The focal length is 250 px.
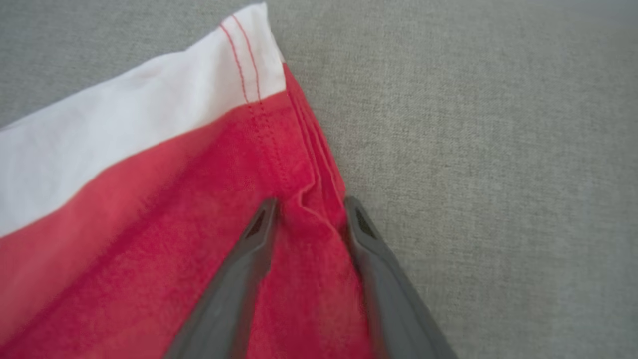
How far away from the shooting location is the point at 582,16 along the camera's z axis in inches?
4.74
